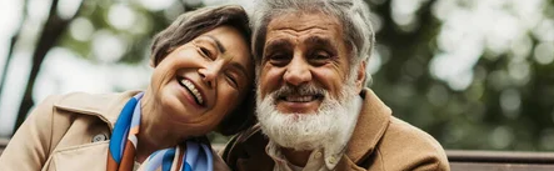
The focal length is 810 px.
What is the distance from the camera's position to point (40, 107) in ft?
10.5

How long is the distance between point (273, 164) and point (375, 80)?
685 cm

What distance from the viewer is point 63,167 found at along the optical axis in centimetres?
303

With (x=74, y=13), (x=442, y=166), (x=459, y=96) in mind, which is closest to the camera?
(x=442, y=166)

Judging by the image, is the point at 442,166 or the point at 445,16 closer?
the point at 442,166

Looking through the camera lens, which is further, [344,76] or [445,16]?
[445,16]

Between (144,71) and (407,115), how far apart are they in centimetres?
360

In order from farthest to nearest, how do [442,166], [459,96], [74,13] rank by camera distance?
[459,96], [74,13], [442,166]

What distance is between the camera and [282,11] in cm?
305

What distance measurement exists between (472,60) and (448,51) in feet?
3.65

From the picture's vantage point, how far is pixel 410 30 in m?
11.6

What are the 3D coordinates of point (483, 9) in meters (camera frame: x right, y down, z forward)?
(3.44, -1.27, 13.46)

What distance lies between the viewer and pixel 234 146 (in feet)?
11.2

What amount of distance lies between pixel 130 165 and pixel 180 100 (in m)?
0.34

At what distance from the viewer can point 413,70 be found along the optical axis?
11.3m

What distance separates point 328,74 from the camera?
299 centimetres

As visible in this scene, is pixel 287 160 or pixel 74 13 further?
pixel 74 13

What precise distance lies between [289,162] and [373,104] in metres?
0.41

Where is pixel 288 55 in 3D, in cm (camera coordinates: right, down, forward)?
(4, -11, 302)

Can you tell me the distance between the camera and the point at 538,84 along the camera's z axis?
1354 cm

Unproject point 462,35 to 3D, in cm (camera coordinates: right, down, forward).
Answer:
(302, -82, 1320)

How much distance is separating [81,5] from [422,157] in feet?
18.9

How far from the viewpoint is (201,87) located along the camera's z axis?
9.90 feet
